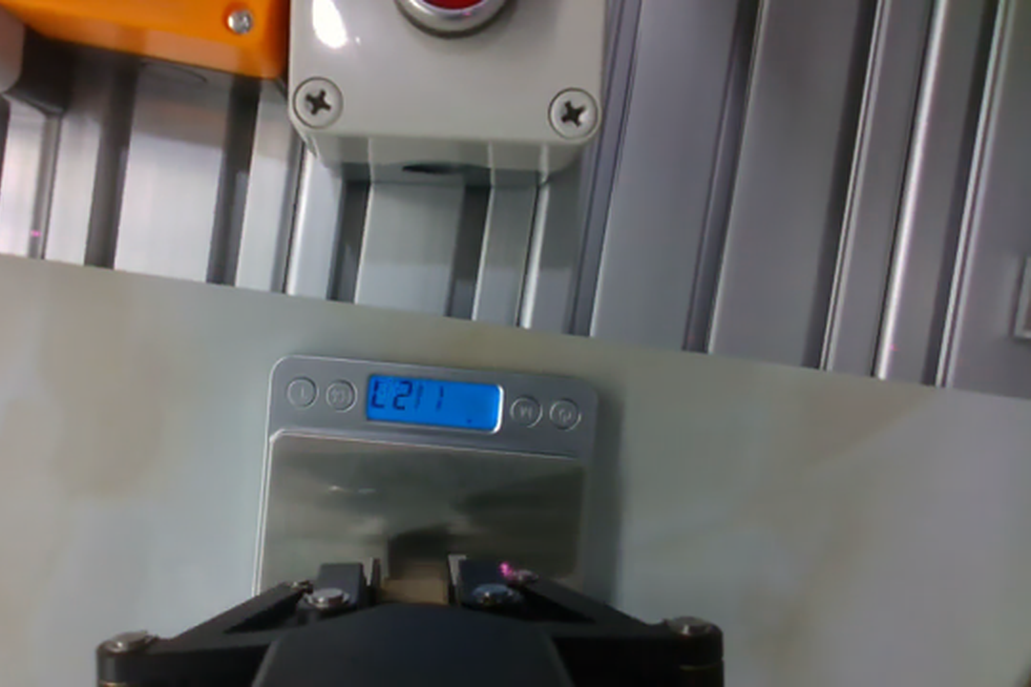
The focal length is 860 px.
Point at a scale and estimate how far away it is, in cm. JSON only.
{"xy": [430, 457], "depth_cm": 27.1}
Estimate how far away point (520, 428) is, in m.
0.272
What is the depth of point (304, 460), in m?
0.270
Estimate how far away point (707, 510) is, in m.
0.285
